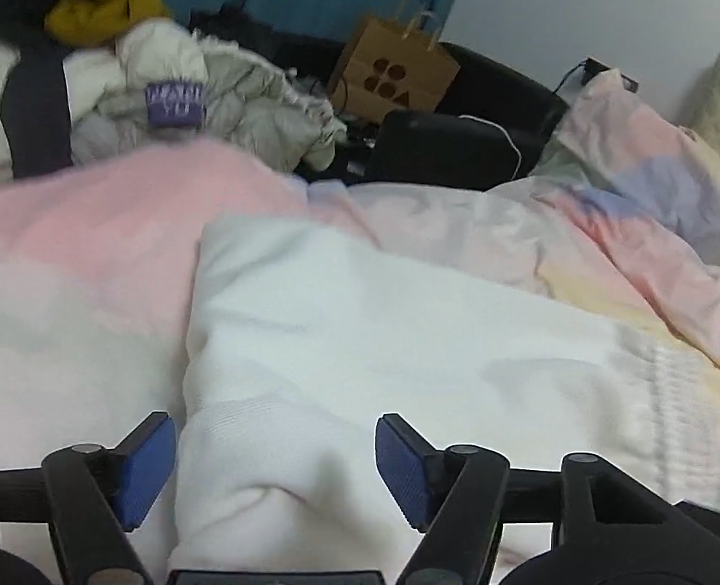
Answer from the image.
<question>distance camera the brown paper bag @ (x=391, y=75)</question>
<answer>1.426 m</answer>
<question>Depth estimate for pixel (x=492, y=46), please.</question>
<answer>1.640 m</answer>
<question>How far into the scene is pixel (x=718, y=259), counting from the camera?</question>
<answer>0.886 m</answer>
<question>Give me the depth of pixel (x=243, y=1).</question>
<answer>1.362 m</answer>
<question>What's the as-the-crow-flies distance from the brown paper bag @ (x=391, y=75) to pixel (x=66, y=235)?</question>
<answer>1.244 m</answer>
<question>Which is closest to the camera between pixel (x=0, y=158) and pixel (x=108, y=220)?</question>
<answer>pixel (x=108, y=220)</answer>
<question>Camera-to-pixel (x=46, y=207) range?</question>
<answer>0.374 m</answer>
